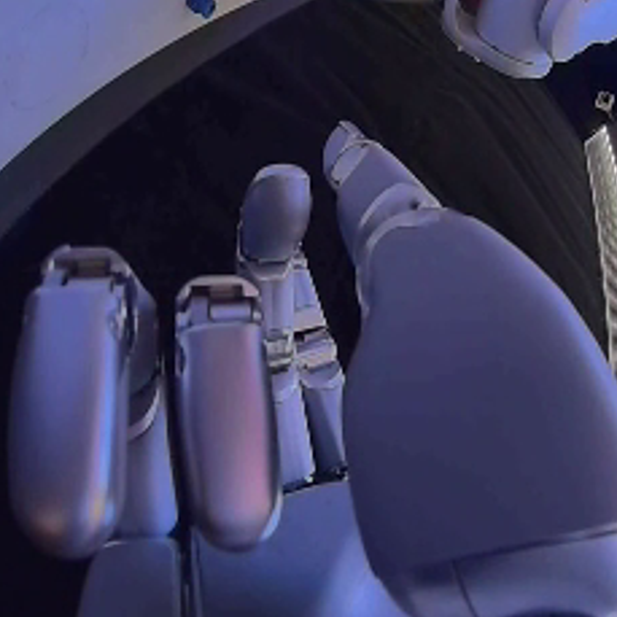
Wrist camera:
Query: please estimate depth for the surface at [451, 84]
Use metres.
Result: Approximately 1.30 metres.
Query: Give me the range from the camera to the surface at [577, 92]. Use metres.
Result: Approximately 1.97 metres.
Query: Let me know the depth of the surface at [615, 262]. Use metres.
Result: Approximately 1.47 metres.
